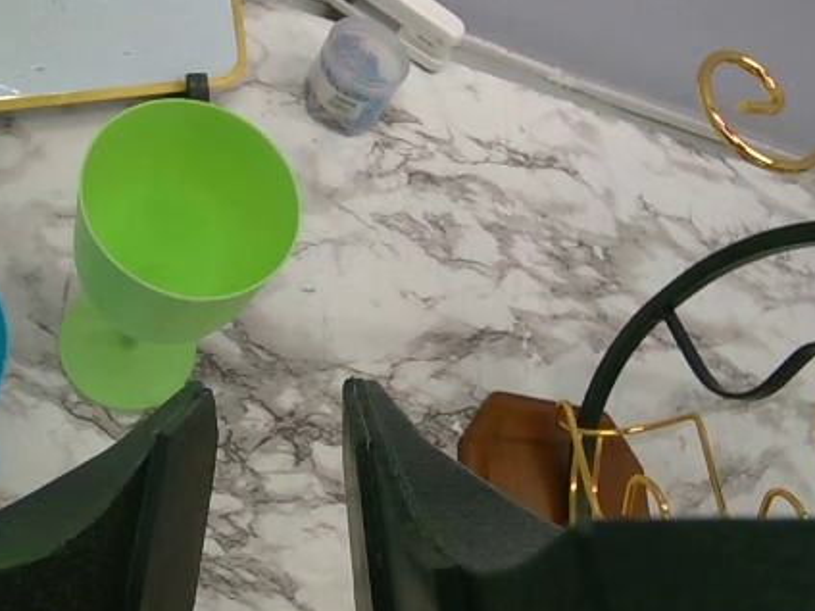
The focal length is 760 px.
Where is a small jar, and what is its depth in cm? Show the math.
Position in the image: (360, 66)
Edges: (330, 128), (382, 25)
Size in the image = sqrt((382 - 330)**2 + (128 - 25)**2) = 115 px
Physical size ~ 7.6 cm
Distance = focal length * physical size / size in the image = 760 * 7.6 / 115 = 50.2 cm
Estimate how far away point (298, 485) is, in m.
0.418
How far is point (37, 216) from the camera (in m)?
0.424
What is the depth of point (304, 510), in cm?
41.4
